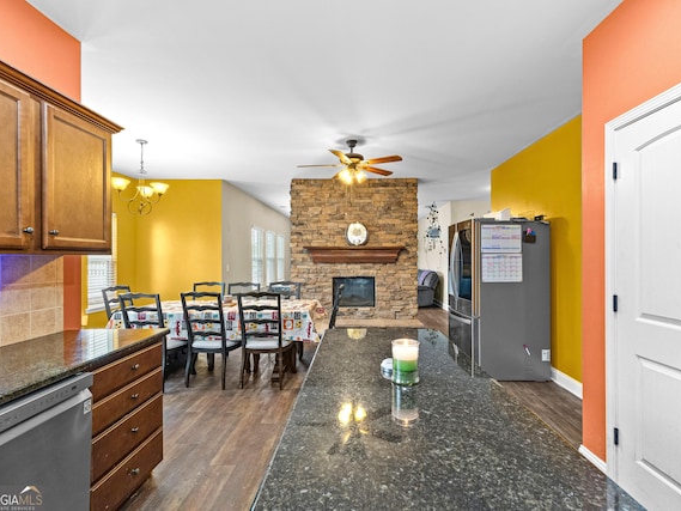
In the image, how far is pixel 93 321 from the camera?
5036 mm

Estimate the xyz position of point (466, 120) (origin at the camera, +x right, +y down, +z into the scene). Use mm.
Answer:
(1206, -1295, 3529)

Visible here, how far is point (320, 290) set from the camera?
6.39 metres

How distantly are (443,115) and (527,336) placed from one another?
7.68 feet

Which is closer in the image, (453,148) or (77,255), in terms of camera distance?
(77,255)

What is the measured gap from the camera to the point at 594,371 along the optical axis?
2102mm

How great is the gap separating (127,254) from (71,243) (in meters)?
4.43

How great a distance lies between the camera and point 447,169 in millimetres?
5387

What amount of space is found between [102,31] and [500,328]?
3.93 metres

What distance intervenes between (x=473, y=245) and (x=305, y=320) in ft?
6.02

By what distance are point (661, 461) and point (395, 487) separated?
175cm

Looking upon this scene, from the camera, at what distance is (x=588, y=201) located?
7.01 ft

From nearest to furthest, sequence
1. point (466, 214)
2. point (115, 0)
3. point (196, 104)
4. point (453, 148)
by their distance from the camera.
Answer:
point (115, 0) < point (196, 104) < point (453, 148) < point (466, 214)

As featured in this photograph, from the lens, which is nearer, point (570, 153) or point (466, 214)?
point (570, 153)

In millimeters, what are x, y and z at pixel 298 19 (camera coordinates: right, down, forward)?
(-234, -1329, 2105)

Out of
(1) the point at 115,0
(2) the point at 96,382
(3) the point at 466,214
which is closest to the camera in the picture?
(2) the point at 96,382

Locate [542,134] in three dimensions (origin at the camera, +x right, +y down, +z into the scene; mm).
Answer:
(2156, -1287, 3903)

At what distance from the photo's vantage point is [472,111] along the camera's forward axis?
3.33 m

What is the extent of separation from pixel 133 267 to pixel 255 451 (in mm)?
4589

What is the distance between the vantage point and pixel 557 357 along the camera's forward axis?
367 cm

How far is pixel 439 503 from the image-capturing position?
603mm

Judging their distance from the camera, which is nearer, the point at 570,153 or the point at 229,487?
the point at 229,487

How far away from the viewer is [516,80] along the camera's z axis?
9.03 ft
